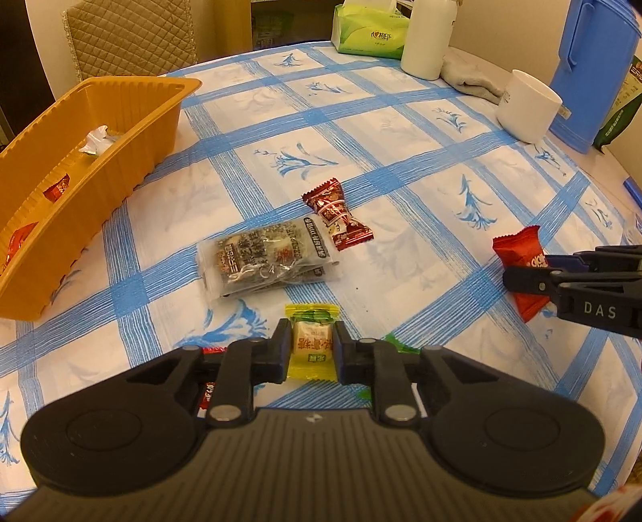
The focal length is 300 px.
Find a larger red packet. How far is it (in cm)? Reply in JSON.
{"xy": [326, 200], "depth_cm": 20.9}
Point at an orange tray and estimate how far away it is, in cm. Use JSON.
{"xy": [139, 109], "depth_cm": 25.2}
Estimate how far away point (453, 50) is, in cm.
55.9
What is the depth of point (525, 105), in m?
0.279
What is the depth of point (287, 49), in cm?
42.9
